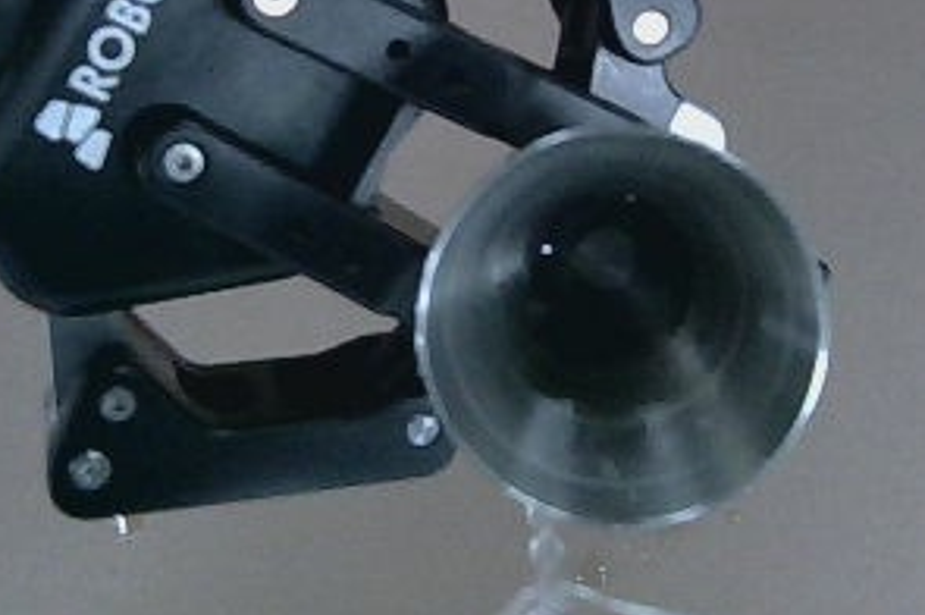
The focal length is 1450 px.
Would you mind estimating how wide the upright steel jigger is?
4.6 cm.

